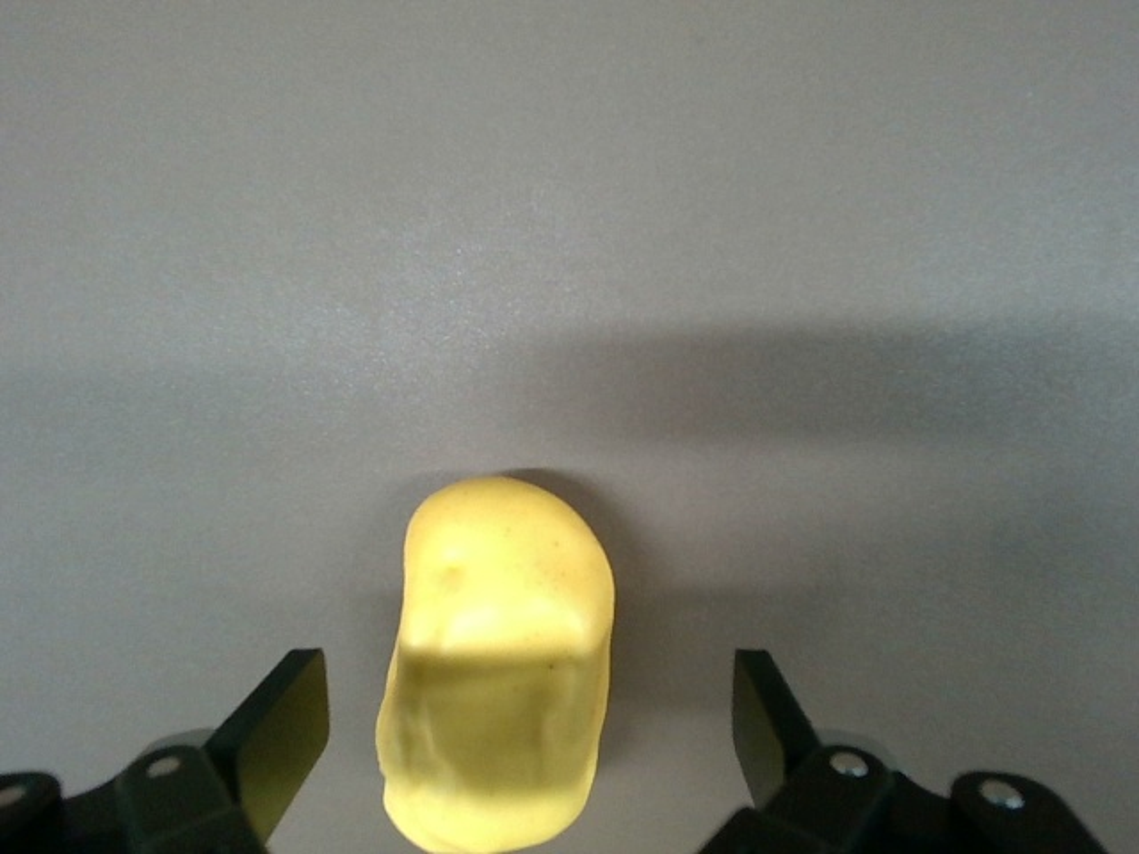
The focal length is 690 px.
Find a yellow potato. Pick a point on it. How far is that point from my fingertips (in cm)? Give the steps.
Where the fingertips would meet: at (531, 695), depth ≈ 16.4 cm
Yellow potato: at (492, 710), depth ≈ 14.9 cm
Ahead = object depth - fingertip depth = 14.9 - 16.4 = -1.5 cm
Right of the fingertips ≈ -0.8 cm
Down from the fingertips ≈ -0.2 cm
Total distance = √(ahead² + right² + down²) = √((-1.5)² + (-0.8)² + (-0.2)²) = 1.7 cm
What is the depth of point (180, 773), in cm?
10.3
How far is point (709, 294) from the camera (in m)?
0.177
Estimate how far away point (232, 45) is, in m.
0.185
